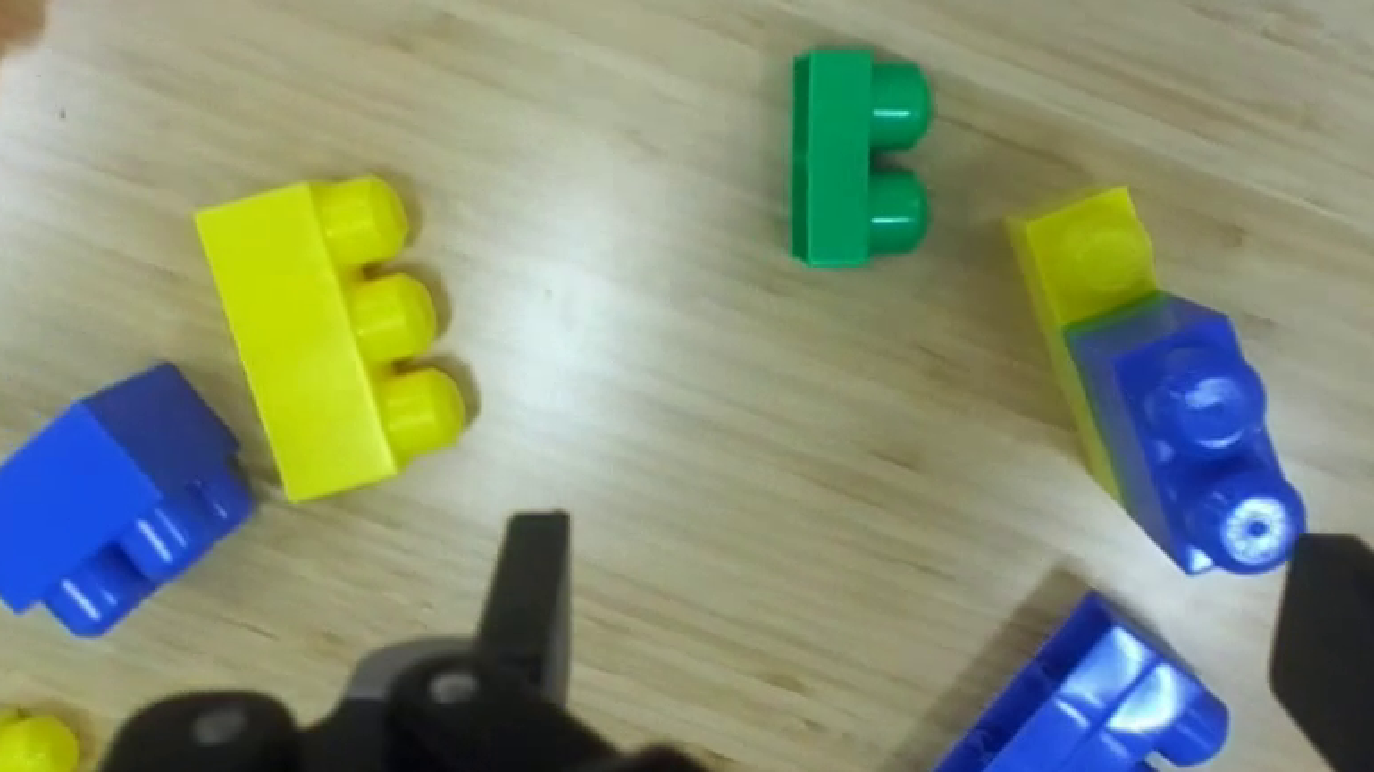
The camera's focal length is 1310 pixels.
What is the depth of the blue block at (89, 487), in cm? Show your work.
Actual span ≈ 5.9 cm
Endpoints: (43, 431), (167, 582)
Span in pixels = √((167 - 43)² + (582 - 431)²) = 195 px
Depth = focal length × actual span / span in pixels = 1310 × 5.9 / 195 = 39.6 cm
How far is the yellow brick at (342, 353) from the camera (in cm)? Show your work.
Actual span ≈ 9.6 cm
Endpoints: (290, 187), (383, 480)
Span in pixels = √((383 - 290)² + (480 - 187)²) = 307 px
Depth = focal length × actual span / span in pixels = 1310 × 9.6 / 307 = 41.0 cm
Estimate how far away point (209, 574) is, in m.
0.469
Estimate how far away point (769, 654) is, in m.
0.464
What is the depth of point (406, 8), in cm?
41.8
